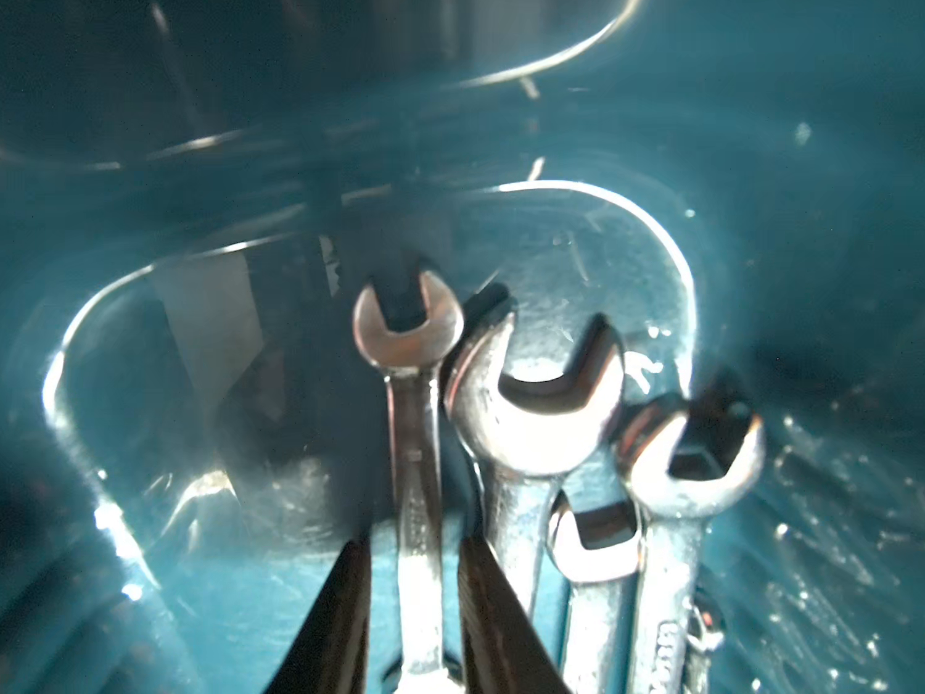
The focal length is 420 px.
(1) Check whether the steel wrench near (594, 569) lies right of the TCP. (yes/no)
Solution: Yes
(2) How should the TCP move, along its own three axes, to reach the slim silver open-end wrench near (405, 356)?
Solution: Left: 0.2 cm; up: 5.0 cm; forward: 0.0 cm
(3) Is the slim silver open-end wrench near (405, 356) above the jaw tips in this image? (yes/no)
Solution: Yes
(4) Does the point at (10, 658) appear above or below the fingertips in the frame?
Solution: Below
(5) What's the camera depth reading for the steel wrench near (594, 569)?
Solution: 9.4 cm
